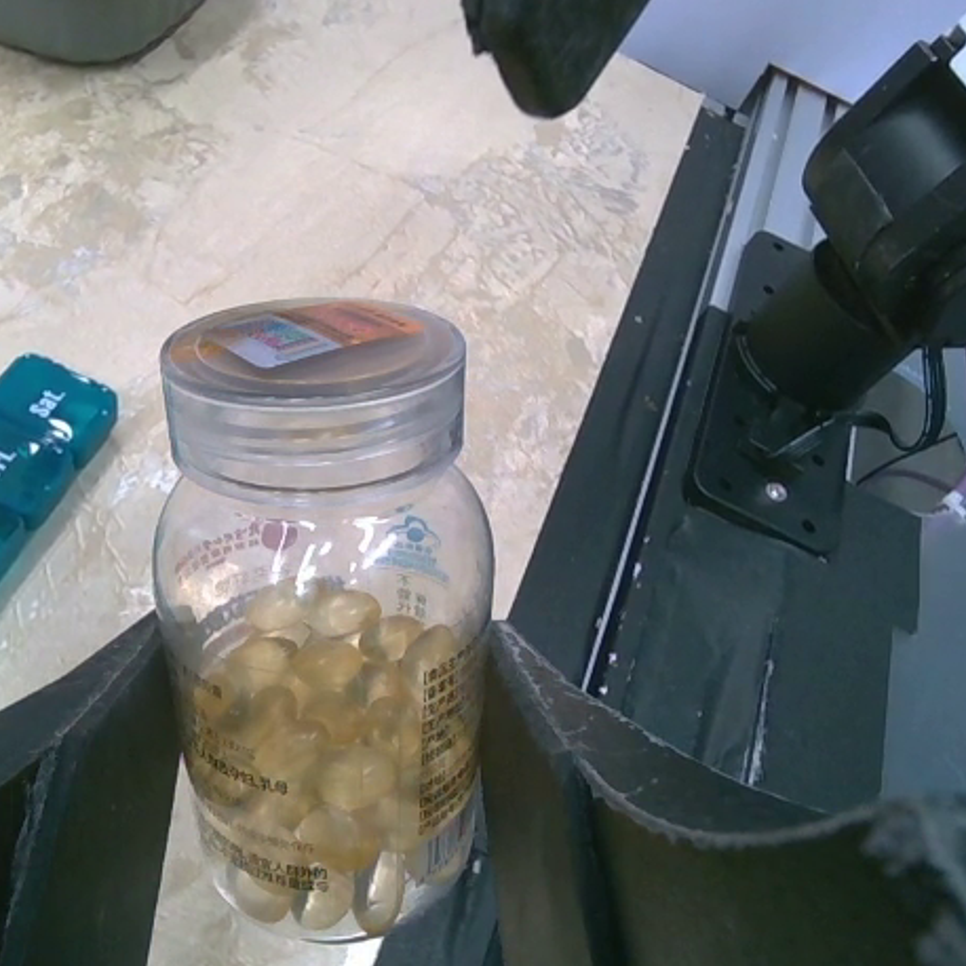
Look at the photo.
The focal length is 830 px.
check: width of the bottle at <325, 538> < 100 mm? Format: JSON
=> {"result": true}
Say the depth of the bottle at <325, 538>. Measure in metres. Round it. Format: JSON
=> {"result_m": 0.10}
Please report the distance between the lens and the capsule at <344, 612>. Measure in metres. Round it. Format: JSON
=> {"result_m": 0.11}
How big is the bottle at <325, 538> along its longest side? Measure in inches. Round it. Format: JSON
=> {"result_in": 4}
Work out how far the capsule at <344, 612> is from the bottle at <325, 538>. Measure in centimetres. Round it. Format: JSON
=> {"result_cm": 1}
